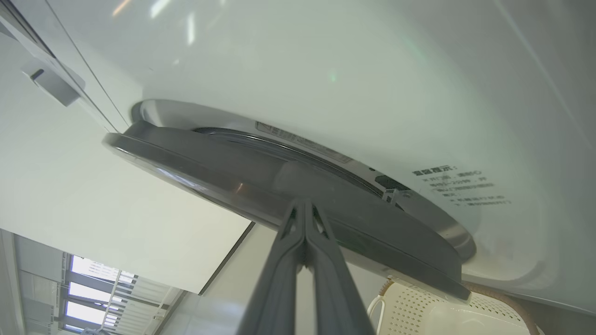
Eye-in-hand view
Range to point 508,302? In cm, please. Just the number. 31.3
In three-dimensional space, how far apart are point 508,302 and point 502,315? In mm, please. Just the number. 117
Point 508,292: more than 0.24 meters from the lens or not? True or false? true
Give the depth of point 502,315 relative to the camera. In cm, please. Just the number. 38.6
